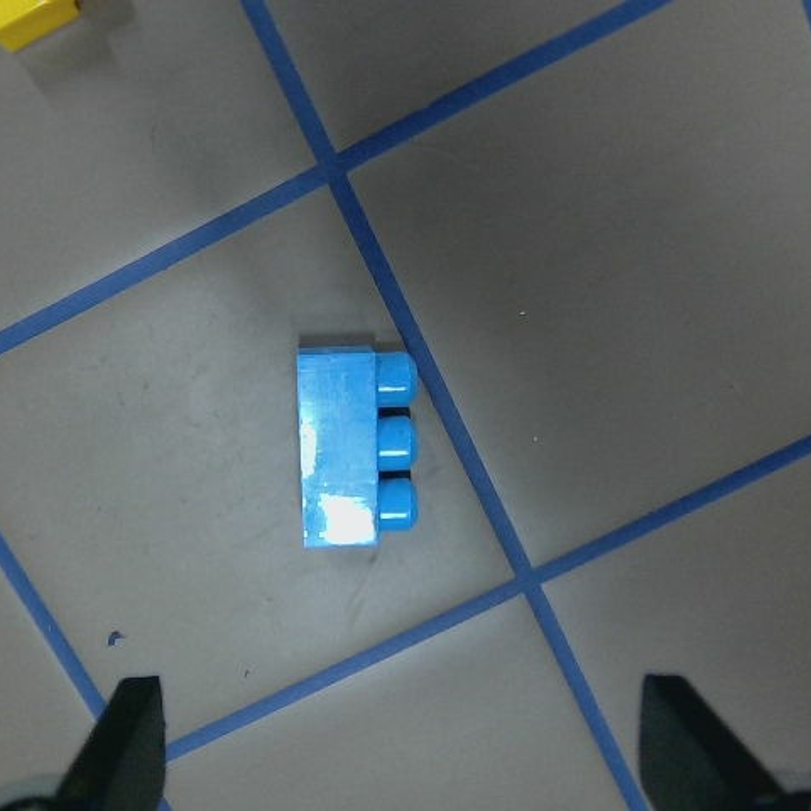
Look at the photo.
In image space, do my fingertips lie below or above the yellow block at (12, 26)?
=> The fingertips appear below the yellow block at (12, 26) in the photo.
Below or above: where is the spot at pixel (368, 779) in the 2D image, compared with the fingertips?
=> The spot at pixel (368, 779) appears below the fingertips in the 2D image.
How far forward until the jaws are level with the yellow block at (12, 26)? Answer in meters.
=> 0.200 meters.
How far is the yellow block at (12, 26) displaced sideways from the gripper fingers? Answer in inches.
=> 6.2 inches to the left or so.
